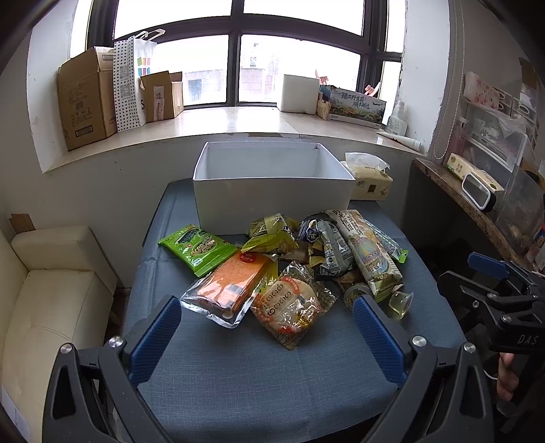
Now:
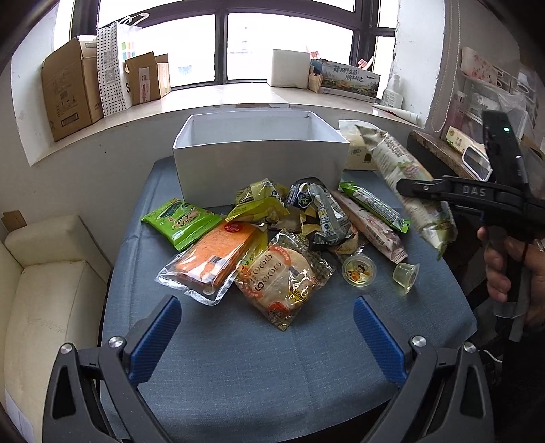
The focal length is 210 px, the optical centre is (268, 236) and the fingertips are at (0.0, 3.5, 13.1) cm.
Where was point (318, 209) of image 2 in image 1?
[324, 243]
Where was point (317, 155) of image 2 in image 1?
[324, 191]
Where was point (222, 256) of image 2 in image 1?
[239, 284]
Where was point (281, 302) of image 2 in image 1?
[290, 325]
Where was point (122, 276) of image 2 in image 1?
[141, 296]
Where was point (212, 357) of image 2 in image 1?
[227, 372]
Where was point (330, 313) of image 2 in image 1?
[332, 336]
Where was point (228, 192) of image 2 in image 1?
[242, 222]
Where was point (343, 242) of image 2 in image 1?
[345, 273]
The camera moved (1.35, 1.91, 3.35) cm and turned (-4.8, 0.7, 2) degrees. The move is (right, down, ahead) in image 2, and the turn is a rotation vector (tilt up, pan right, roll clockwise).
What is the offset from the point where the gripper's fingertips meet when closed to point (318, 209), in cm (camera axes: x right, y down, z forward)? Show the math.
Same point in image 1: (324, 243)
Lens distortion: too large to triangulate
Depth by eye ≈ 26.0 cm
Right of the camera ≈ 6.3 cm
Down from the camera ≈ -3.5 cm
From the fingertips = (right, down, depth) − fingertips = (6.3, -3.5, 26.0) − (0.0, 3.5, 13.1) = (6.3, -7.0, 12.9) cm
Is that point where the fingertips would close? no
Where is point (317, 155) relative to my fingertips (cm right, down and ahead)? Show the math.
Same point in image 1: (324, 191)
Lens distortion: too large to triangulate
Depth by eye ≈ 31.7 cm
Right of the camera ≈ 7.9 cm
Down from the camera ≈ -13.1 cm
From the fingertips = (right, down, depth) − fingertips = (7.9, -13.1, 31.7) − (0.0, 3.5, 13.1) = (7.9, -16.6, 18.6) cm
Is that point where the fingertips would close? no
